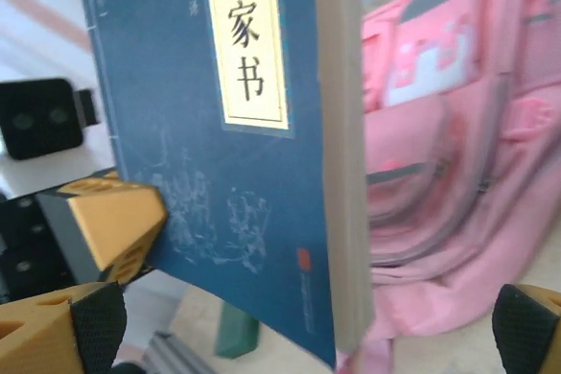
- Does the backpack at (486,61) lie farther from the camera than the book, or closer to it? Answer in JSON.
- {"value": "farther"}
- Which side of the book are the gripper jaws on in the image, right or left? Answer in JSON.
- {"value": "right"}
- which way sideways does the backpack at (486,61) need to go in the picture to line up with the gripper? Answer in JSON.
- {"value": "left"}
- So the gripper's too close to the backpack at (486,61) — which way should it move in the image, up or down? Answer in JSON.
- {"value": "down"}
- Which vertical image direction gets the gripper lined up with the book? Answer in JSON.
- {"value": "up"}
